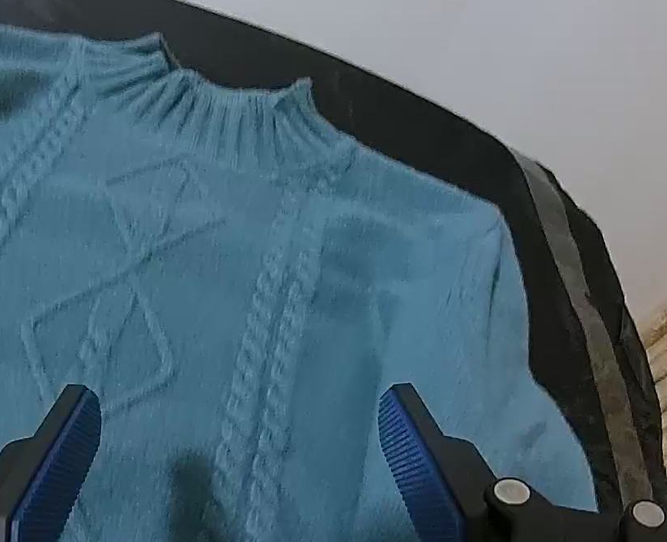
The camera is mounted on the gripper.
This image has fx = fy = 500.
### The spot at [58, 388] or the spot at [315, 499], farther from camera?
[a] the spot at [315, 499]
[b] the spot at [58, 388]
a

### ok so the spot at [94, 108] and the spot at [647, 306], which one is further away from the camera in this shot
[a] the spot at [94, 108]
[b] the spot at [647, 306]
b

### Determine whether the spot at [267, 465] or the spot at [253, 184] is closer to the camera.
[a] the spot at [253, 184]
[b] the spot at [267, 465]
b

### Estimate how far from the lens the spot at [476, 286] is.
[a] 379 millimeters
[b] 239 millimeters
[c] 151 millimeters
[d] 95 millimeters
b

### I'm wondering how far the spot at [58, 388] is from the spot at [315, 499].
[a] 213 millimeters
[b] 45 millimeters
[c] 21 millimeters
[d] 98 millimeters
d

